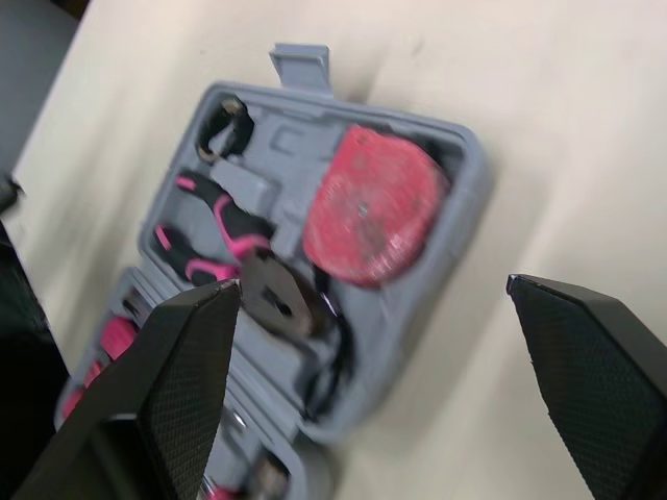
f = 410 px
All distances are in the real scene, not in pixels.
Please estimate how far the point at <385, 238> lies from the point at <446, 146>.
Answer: About 0.038 metres.
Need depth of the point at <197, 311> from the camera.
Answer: About 0.073 metres.
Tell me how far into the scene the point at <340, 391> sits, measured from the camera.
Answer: About 0.150 metres.
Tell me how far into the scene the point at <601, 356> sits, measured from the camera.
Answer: About 0.067 metres.
